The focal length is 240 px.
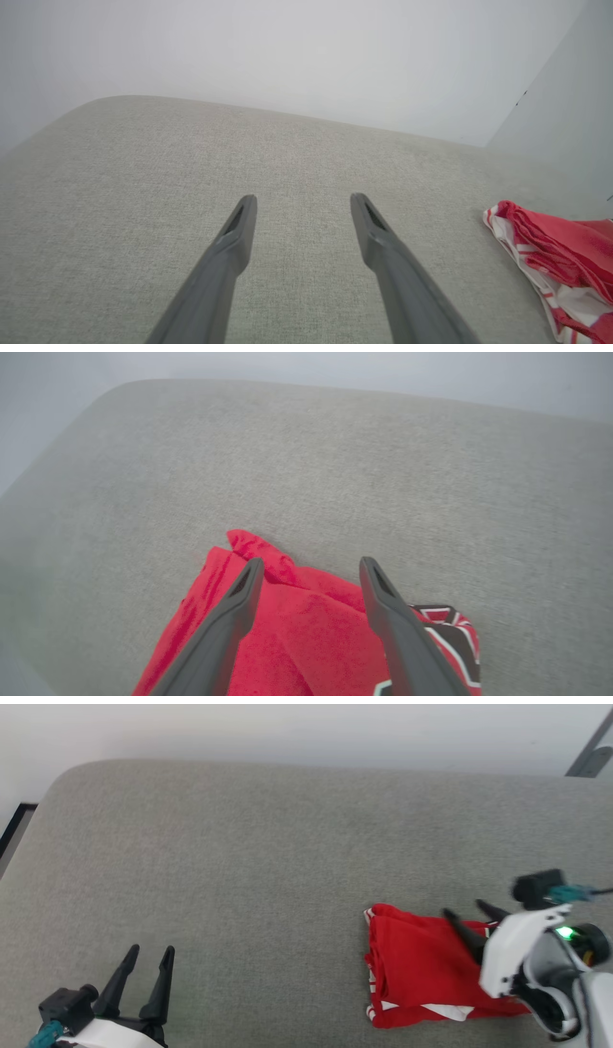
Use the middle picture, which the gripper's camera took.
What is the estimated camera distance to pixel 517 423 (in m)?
0.266

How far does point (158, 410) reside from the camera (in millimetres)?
397

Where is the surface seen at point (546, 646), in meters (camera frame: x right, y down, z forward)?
(0.169, 0.088, 0.161)

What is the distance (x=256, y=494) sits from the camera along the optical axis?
260 millimetres

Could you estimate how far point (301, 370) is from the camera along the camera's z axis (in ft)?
1.673

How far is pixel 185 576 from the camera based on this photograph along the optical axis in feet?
0.760

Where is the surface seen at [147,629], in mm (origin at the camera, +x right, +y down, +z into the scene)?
(-149, 99, 220)

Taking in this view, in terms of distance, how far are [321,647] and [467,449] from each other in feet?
0.809

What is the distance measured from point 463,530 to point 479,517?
0.021m

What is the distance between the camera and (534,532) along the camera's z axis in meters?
0.198

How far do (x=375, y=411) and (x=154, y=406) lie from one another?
37.6cm

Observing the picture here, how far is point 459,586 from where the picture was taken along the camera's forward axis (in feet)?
0.614

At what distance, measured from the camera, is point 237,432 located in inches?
12.63

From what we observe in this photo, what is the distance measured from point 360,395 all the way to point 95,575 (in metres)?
0.394

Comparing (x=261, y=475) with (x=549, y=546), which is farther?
(x=261, y=475)

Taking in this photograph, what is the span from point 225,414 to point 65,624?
320mm

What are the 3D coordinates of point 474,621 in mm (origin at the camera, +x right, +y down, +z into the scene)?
(125, 74, 175)

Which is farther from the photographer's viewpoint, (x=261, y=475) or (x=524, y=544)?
(x=261, y=475)

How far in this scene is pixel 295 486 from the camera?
25.6 centimetres

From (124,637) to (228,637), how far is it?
0.228 m

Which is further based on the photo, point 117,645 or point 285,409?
point 285,409
